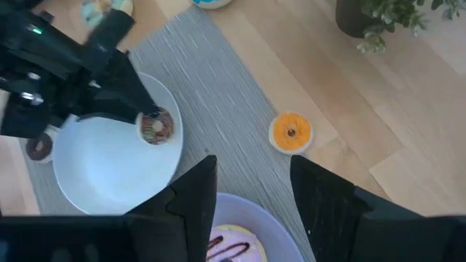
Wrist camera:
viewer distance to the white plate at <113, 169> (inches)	13.0
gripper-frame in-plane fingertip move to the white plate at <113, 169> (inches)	left by 7.0, down by 4.4
